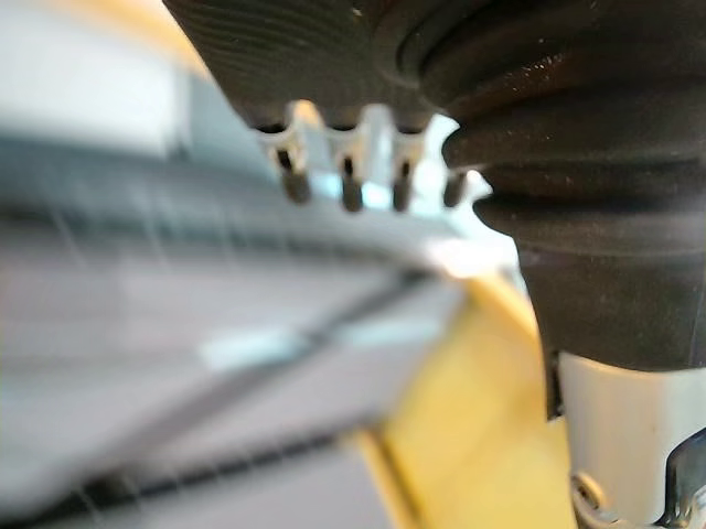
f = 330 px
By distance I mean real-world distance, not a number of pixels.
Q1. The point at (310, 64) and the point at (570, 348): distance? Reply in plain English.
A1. A straight line from the point at (310, 64) to the point at (570, 348) would be 3.5in long.

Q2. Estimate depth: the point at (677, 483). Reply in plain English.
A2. The camera depth at the point at (677, 483) is 3.1in.

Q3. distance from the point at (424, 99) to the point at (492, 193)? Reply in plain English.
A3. Measured in 3D, the distance from the point at (424, 99) to the point at (492, 193) is 1.0in.

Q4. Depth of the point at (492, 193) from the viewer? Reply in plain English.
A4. Along the camera's viewing axis, the point at (492, 193) is 3.1in out.

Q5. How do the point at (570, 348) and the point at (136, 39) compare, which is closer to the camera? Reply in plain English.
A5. Between the point at (570, 348) and the point at (136, 39), the lens is nearest to the point at (570, 348).

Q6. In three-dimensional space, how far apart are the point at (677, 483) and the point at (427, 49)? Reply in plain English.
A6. The distance from the point at (677, 483) to the point at (427, 49) is 4.4in.

